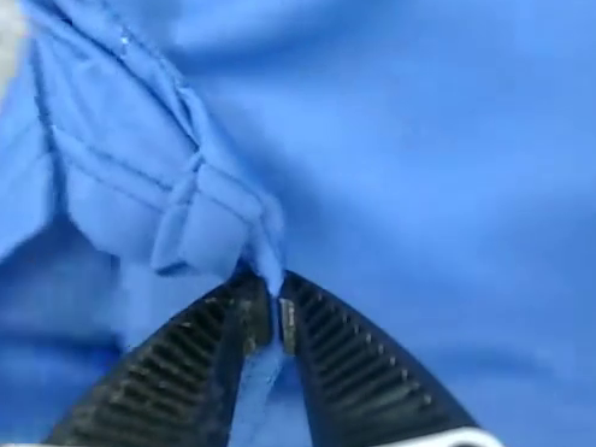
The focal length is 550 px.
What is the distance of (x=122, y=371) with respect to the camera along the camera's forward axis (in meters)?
0.096

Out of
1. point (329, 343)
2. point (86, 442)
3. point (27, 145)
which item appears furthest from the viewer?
point (27, 145)

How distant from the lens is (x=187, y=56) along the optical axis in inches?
4.71

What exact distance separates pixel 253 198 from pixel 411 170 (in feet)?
0.123

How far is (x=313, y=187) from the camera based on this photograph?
0.130 m

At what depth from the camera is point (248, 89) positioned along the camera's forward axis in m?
0.124

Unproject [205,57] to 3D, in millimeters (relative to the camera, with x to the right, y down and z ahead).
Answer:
(-20, -37, 120)

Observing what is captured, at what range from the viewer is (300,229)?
0.446ft

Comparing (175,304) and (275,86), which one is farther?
(175,304)

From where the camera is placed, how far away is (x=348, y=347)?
0.104 metres

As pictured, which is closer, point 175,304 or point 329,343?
point 329,343

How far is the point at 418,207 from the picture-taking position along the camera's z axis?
13.1 centimetres

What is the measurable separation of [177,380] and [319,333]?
2.9cm

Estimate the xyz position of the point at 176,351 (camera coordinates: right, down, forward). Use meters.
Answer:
(-0.022, 0.023, 0.101)

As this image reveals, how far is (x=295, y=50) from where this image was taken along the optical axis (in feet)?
0.389

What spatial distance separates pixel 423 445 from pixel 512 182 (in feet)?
0.231

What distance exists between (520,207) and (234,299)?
0.229 feet

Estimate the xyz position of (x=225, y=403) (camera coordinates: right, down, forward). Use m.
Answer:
(-0.013, 0.033, 0.103)

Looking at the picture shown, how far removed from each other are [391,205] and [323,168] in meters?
0.019

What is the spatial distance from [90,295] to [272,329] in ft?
0.174

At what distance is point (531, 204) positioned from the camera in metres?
0.128

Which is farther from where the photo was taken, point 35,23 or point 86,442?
point 35,23

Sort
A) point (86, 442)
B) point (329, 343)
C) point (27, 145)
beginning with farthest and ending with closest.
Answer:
point (27, 145) → point (329, 343) → point (86, 442)
